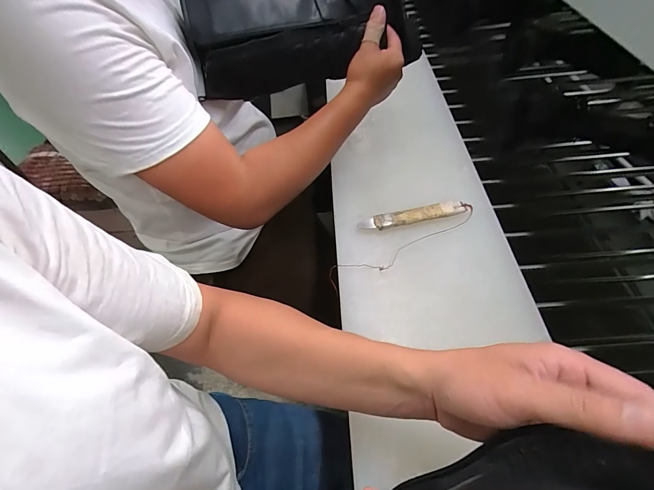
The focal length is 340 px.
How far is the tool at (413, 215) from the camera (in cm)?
51.8
